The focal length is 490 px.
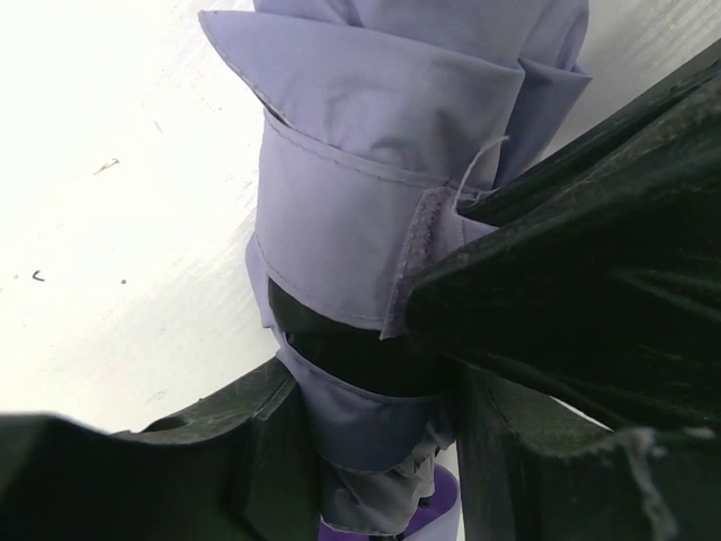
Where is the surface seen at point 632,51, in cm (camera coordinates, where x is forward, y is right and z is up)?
(13.3, 7.8, 6.3)

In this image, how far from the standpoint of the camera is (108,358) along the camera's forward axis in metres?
0.169

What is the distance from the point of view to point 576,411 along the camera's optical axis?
0.254 ft

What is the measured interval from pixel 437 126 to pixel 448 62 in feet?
0.033

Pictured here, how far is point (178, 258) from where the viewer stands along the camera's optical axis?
15.7cm

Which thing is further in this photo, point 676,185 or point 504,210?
point 504,210

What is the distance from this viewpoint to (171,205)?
15.1 centimetres

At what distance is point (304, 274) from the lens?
9.7cm

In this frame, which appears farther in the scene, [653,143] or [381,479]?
[381,479]

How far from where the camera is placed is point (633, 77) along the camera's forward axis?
0.135 meters

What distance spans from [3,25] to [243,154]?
0.215ft

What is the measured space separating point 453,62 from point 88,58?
0.108m

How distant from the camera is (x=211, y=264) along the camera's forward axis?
0.157 m

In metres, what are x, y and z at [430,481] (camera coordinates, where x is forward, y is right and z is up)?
(0.129, 0.019, -0.057)

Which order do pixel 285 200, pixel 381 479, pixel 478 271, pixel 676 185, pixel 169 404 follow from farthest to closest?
pixel 169 404
pixel 381 479
pixel 285 200
pixel 478 271
pixel 676 185

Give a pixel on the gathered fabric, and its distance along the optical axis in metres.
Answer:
(380,169), 0.085 metres

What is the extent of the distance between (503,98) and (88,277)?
0.446 feet

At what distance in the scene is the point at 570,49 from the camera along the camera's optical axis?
0.087 m
